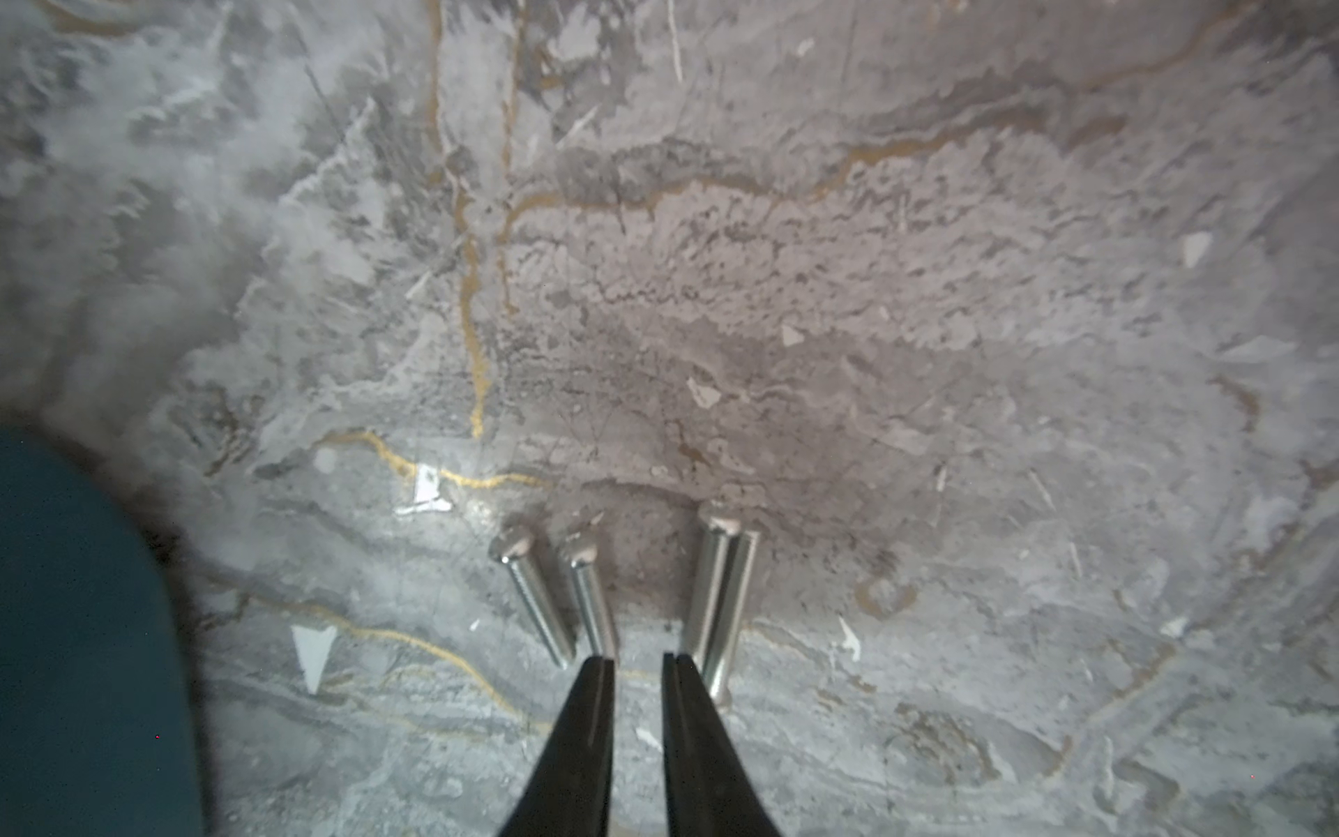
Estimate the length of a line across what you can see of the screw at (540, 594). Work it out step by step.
Physical size ~ 3.2 cm
Edges: (503, 532), (575, 650)
Apparent size = sqrt((575 - 503)**2 + (650 - 532)**2) = 138 px
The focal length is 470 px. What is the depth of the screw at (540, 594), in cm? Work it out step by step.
Distance from the camera = focal length * physical size / apparent size = 470 * 3.2 / 138 = 10.9 cm
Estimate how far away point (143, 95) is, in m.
0.075
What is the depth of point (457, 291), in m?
0.085
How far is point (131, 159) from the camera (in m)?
0.078
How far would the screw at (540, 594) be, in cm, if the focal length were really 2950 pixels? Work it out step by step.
Distance from the camera = focal length * physical size / apparent size = 2950 * 3.2 / 138 = 68.4 cm
